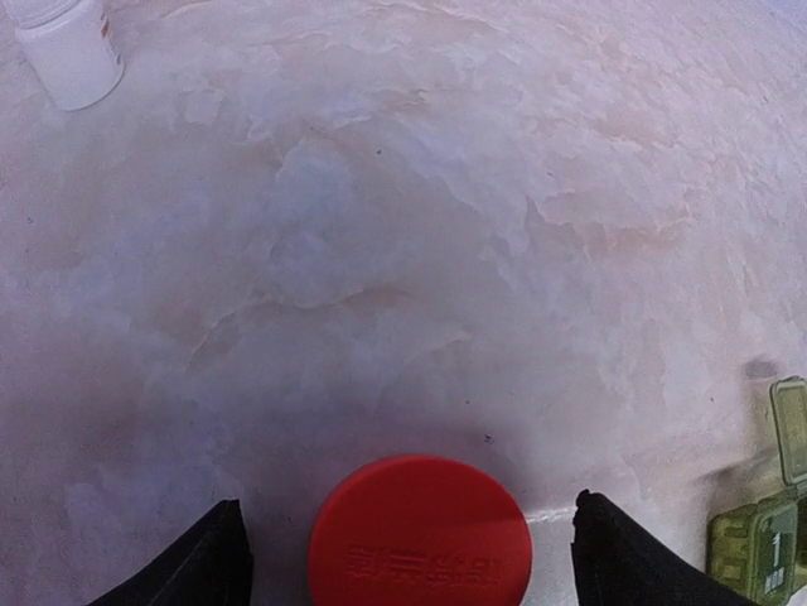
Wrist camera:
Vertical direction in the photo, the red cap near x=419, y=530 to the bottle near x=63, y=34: up.
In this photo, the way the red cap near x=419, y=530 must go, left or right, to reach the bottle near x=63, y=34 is left.
